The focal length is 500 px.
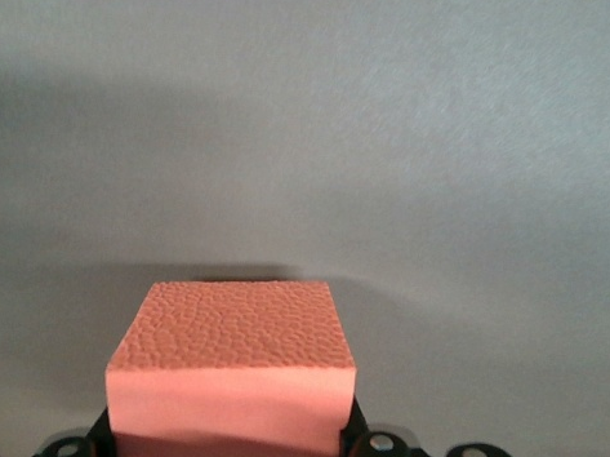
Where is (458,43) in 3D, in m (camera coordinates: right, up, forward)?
(0.055, 0.067, 0.182)

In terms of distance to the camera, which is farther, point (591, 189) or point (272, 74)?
point (591, 189)

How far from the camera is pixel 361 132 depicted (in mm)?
186

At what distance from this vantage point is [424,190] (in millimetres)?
194

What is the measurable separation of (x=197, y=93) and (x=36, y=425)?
152mm

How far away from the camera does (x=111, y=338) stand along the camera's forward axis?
0.643 ft

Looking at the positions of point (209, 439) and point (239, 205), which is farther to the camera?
point (239, 205)

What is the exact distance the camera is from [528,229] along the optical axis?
0.664ft

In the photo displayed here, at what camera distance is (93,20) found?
16.7cm

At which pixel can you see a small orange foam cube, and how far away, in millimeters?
(230, 398), 120 millimeters

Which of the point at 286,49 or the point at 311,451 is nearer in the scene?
the point at 311,451

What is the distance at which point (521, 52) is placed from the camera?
185 mm

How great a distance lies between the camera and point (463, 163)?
0.193 m

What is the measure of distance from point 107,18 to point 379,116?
0.339 feet

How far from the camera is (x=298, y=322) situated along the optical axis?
147mm

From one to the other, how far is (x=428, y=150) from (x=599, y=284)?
0.092 metres

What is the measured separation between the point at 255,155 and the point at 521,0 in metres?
0.110

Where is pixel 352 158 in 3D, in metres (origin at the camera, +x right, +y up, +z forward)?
(0.018, 0.026, 0.188)
